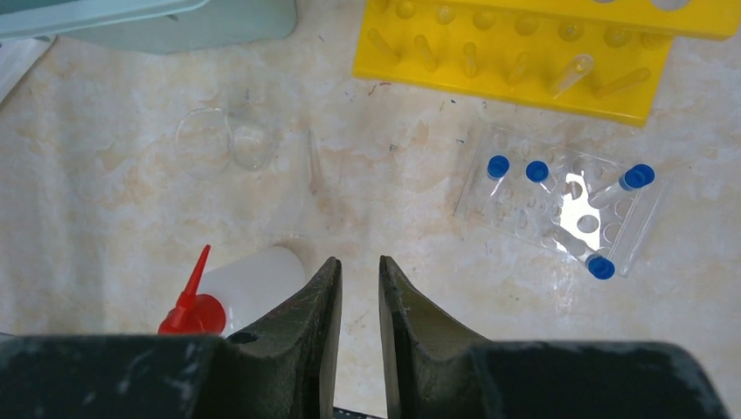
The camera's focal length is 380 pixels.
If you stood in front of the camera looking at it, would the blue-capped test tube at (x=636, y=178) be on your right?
No.
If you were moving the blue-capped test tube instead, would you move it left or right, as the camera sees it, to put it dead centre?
Left.
